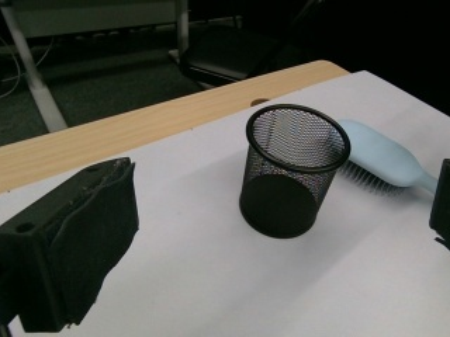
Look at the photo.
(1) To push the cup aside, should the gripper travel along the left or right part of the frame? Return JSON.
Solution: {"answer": "right"}
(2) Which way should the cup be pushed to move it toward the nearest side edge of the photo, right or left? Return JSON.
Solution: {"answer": "right"}
